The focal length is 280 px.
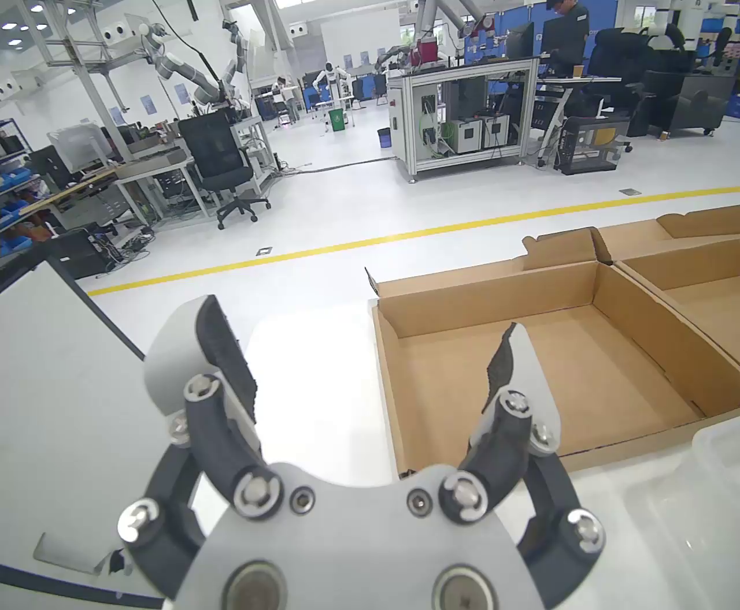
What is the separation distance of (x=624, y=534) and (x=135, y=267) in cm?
346.2

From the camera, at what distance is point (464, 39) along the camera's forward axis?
2.789 meters

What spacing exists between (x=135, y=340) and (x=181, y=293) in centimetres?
46.9

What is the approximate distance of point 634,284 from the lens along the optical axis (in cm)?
31.4

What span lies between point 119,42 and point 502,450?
5.156 m

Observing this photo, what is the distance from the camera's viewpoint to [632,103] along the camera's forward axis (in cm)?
245.2

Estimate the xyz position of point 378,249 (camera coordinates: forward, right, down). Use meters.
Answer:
(2.006, 0.137, -0.427)

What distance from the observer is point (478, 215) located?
2148 millimetres

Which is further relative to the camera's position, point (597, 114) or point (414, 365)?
point (597, 114)

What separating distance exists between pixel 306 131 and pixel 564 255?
6.470 m

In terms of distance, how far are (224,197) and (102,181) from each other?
4.547 feet

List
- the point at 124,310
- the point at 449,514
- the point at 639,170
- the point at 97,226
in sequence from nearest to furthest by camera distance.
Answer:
the point at 449,514
the point at 124,310
the point at 639,170
the point at 97,226

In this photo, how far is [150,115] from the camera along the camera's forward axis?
3.644 m

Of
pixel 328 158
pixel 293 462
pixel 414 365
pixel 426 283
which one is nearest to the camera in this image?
pixel 293 462

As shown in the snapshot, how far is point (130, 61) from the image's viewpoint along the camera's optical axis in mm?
3138

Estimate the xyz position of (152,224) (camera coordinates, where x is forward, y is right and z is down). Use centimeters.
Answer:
(353.7, -274.9, -111.6)

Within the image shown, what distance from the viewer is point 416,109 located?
2569mm

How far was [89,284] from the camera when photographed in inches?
99.14

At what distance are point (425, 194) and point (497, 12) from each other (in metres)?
2.075

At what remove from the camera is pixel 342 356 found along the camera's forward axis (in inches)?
16.01

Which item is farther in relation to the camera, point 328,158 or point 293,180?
point 328,158

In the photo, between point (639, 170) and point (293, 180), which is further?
point (293, 180)

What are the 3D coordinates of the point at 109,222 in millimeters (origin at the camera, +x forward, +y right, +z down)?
(3246, -3102, -1073)
